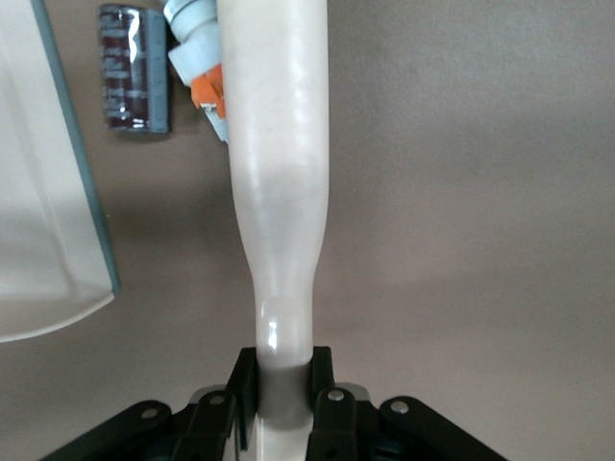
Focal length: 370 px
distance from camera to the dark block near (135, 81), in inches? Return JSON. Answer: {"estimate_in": 6.5}
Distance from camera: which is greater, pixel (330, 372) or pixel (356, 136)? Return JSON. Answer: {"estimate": "pixel (356, 136)"}
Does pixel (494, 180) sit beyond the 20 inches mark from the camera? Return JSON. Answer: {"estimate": false}
